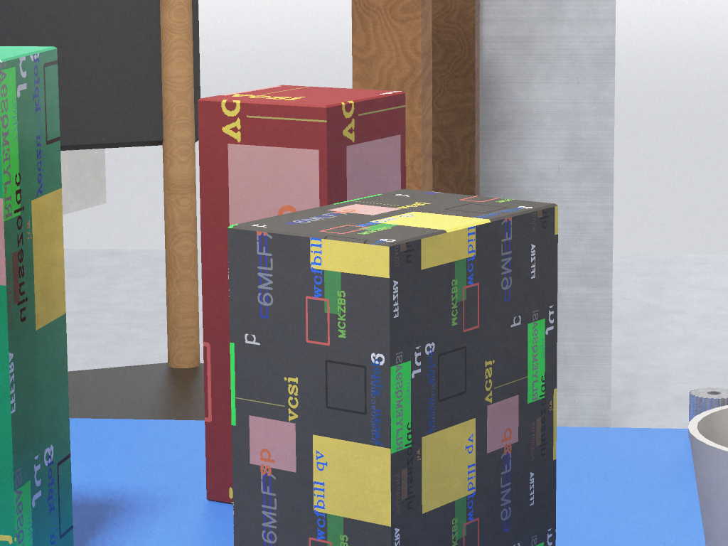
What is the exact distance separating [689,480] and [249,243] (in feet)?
1.106

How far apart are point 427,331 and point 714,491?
0.366ft

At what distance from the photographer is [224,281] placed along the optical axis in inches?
37.73

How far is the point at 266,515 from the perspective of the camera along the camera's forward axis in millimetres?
757

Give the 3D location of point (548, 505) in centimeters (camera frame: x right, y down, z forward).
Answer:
(6.6, 8.3, 80.4)

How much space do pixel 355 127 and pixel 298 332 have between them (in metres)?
0.219

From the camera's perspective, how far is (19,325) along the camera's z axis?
0.833 metres

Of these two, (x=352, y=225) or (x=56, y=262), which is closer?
(x=352, y=225)

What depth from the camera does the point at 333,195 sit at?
928 millimetres

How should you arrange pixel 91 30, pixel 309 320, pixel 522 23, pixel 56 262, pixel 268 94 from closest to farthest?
pixel 309 320, pixel 56 262, pixel 268 94, pixel 91 30, pixel 522 23

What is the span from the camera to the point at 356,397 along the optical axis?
726 mm

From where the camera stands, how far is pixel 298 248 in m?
0.731

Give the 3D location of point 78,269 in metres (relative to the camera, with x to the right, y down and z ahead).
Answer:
(-0.634, -0.009, 5.008)

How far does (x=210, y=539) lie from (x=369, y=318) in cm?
23.8

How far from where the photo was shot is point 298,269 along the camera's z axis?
732 mm

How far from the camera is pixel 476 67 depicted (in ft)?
10.382

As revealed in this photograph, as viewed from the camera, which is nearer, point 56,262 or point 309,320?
point 309,320

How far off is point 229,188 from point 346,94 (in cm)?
6.5

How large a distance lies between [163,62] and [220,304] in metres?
0.979

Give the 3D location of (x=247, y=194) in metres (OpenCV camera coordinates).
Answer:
(-0.049, -0.033, 0.945)

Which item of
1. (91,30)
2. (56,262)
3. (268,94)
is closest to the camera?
(56,262)

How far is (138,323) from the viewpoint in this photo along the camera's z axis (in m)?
4.420

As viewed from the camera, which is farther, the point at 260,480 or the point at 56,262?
the point at 56,262
